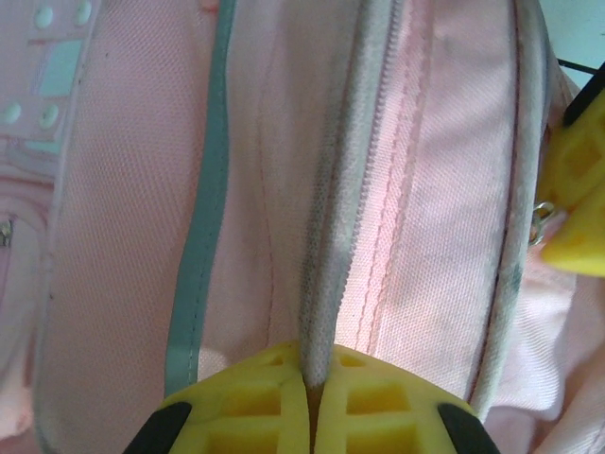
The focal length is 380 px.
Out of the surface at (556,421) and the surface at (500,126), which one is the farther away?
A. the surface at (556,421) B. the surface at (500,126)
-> A
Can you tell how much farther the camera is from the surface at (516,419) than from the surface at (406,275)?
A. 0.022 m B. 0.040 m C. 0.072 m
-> A
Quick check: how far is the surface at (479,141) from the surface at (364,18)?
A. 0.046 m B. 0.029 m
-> A
